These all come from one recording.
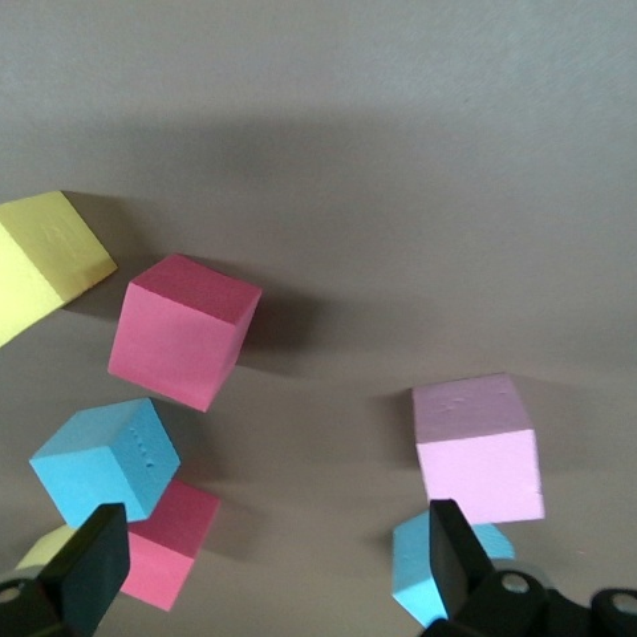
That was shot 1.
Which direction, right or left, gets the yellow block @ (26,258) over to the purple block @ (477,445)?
right

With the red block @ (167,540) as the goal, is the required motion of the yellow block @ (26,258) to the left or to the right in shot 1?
right

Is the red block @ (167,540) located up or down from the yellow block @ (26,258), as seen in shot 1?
down

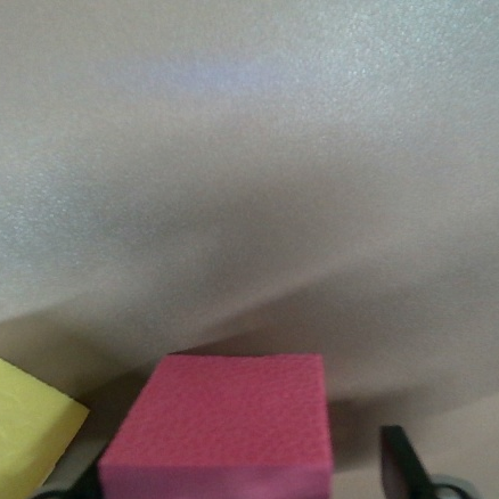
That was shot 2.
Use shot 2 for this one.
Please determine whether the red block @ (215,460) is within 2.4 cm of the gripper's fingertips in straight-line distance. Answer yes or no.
no

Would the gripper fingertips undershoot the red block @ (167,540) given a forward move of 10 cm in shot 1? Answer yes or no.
yes

